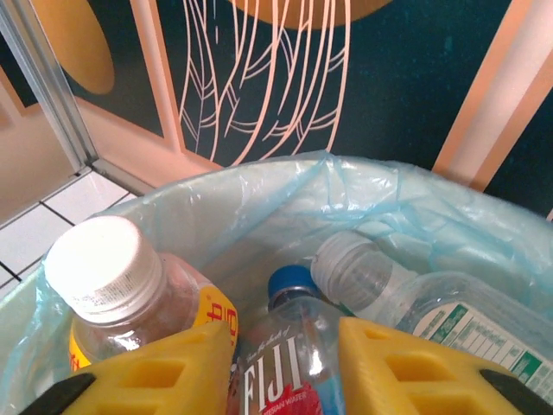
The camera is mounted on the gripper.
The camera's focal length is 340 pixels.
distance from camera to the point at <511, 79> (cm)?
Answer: Roughly 21.8 cm
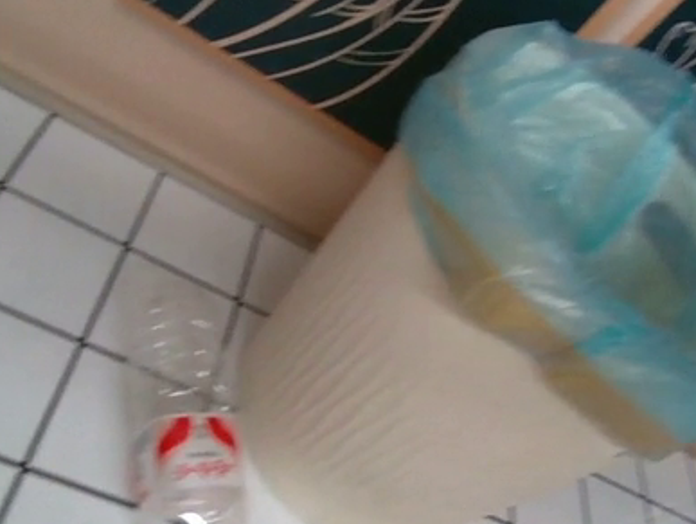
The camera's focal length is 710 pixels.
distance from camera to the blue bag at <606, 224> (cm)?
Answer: Roughly 50.9 cm
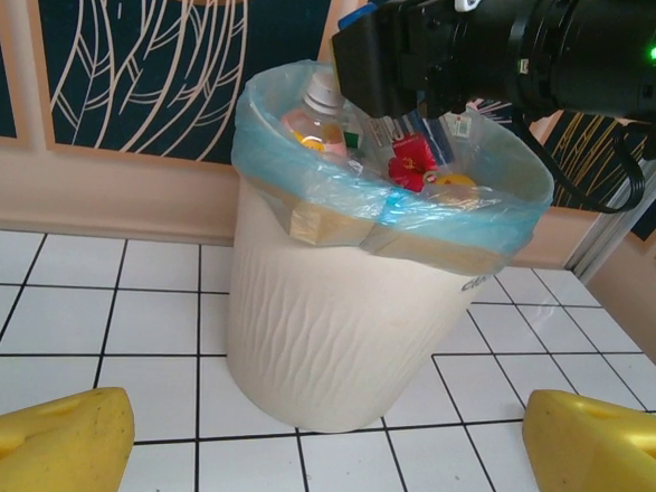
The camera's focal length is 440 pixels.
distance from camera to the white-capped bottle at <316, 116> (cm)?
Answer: Roughly 33.1 cm
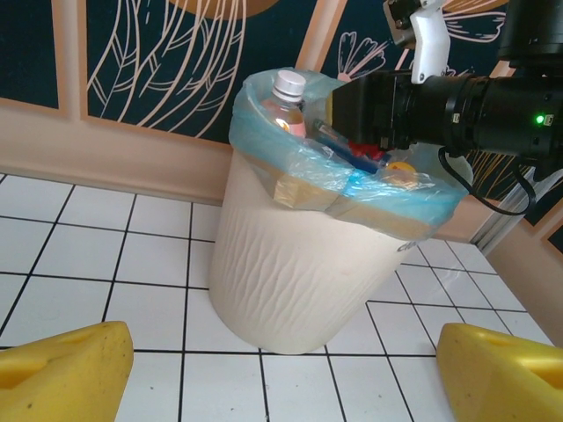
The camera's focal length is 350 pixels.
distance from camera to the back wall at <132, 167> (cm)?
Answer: Roughly 63.7 cm
